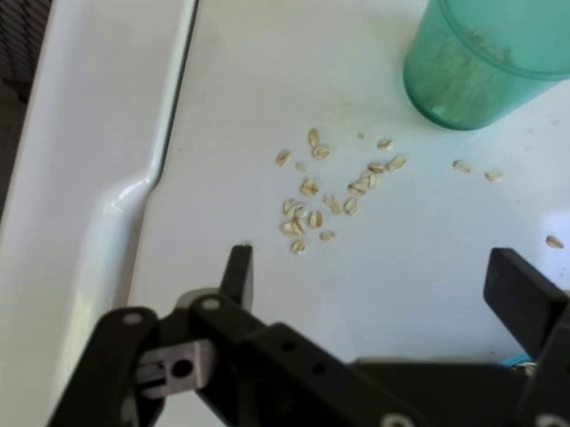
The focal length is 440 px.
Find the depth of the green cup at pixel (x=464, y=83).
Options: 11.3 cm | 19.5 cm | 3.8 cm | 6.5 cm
19.5 cm
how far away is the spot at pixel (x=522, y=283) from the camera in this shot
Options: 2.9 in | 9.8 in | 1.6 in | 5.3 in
5.3 in
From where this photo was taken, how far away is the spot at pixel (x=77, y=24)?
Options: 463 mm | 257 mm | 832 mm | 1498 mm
257 mm
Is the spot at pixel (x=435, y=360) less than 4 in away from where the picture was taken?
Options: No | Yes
No
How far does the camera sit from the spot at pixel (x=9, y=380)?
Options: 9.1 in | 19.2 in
9.1 in
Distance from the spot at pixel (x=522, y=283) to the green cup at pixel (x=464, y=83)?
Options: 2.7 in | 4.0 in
4.0 in
